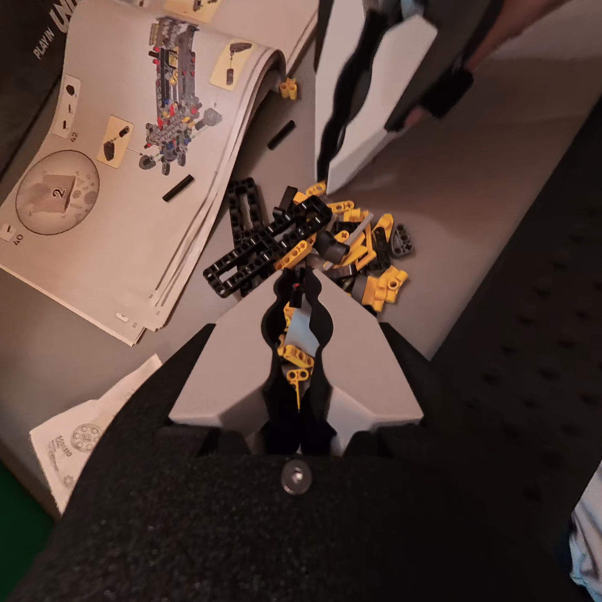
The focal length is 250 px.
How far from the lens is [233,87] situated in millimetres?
197

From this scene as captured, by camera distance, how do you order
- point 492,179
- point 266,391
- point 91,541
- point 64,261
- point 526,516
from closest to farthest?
point 91,541 → point 266,391 → point 526,516 → point 492,179 → point 64,261

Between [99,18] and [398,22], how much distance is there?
25.7cm

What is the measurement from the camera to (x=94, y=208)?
226 millimetres

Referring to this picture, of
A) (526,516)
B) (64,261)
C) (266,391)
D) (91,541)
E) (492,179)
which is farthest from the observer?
(64,261)

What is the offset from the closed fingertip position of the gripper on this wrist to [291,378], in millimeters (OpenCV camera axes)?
(-7, 70, 28)

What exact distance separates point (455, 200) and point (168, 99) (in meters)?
0.248

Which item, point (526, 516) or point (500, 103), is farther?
point (500, 103)

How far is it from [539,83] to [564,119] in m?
0.037

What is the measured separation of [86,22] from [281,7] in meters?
0.173

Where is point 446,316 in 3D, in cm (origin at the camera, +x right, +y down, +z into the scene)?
(10.4, 1.1, 18.2)

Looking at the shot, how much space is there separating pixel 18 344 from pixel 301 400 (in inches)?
9.60

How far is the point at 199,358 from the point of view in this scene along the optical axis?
0.266ft

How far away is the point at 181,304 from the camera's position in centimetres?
20.4

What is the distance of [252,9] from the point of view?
240 millimetres

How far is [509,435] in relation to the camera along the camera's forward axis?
0.147m

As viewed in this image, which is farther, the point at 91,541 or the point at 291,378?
the point at 291,378

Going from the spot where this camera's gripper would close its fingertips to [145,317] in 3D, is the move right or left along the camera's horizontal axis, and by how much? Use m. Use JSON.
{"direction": "left", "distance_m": 0.126}

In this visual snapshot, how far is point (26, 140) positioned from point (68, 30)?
0.350 feet

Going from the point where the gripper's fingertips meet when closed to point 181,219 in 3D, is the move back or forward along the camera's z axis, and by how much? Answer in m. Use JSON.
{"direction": "forward", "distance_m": 0.061}

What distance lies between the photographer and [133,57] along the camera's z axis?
213 millimetres

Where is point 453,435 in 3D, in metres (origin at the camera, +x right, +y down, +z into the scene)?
(0.037, 0.032, 0.061)

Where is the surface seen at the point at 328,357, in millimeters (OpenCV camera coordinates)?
(9, 18, 82)

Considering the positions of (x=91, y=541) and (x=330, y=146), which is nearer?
(x=91, y=541)

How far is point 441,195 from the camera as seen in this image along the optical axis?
0.646ft

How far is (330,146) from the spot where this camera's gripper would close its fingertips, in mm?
99

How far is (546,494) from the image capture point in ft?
0.459
